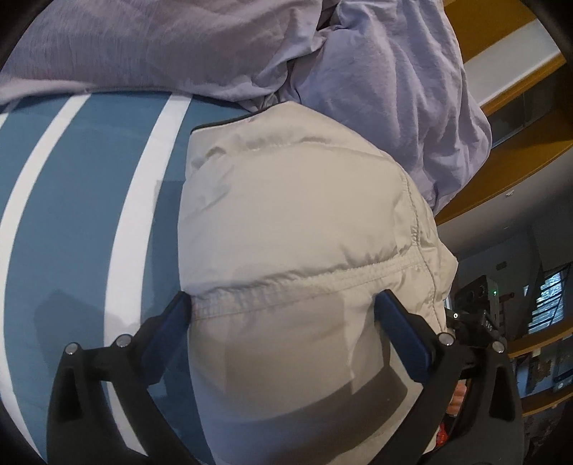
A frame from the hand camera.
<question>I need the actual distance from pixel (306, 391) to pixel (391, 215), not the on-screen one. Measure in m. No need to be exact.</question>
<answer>It comes to 0.11 m.</answer>
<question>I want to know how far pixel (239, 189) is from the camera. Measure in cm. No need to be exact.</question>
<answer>Looks like 11 cm.</answer>
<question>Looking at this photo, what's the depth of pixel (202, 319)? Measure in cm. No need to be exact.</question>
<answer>10 cm.</answer>
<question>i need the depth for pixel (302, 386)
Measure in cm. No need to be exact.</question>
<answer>I'd say 8 cm.</answer>
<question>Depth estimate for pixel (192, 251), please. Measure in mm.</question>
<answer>106 mm, roughly.</answer>
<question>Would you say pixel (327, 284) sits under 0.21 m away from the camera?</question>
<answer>Yes</answer>
